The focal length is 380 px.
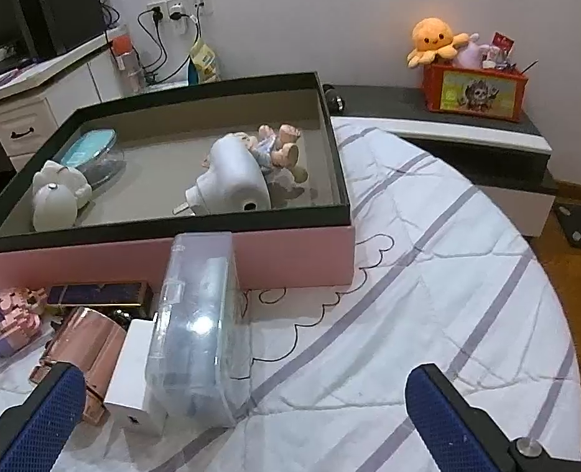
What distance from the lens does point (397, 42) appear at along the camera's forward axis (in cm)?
119.0

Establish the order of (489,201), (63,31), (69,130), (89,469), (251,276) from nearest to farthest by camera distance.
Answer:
(89,469) → (251,276) → (489,201) → (69,130) → (63,31)

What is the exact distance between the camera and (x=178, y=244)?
191 millimetres

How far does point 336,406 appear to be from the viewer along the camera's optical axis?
177 millimetres

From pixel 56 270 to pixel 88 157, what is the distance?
0.146 m

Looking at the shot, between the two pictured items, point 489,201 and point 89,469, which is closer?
point 89,469

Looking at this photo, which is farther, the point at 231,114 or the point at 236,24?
the point at 236,24

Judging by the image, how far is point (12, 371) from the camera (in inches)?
7.72

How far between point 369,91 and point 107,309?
1243mm

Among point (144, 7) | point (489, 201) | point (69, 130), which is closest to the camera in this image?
point (489, 201)

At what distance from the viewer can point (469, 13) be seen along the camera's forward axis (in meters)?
1.060

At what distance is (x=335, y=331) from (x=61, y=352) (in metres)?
0.152

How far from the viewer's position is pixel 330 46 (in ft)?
4.079

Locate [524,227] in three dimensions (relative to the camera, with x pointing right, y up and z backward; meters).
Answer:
(0.799, 0.039, -1.132)

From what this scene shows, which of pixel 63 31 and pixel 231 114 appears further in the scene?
pixel 63 31

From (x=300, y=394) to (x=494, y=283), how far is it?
0.471 ft

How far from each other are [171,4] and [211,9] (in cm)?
15.5

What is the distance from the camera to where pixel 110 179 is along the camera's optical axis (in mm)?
356

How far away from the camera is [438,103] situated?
1.108m

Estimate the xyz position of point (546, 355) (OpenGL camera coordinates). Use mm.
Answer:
(153, -66, -181)

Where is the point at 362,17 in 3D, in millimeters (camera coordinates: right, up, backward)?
(266, 749, -1154)

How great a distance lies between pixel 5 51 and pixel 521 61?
2.158m

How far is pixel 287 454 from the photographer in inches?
6.32
